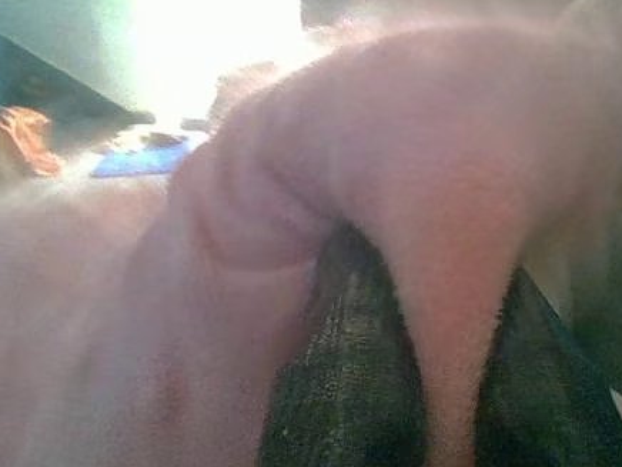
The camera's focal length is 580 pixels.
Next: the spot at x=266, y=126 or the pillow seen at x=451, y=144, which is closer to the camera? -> pillow seen at x=451, y=144
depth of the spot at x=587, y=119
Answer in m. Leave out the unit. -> 0.079
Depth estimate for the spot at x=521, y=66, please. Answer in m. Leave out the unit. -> 0.075
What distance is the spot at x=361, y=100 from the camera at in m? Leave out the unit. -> 0.079
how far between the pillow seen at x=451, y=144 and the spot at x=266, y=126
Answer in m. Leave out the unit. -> 0.038
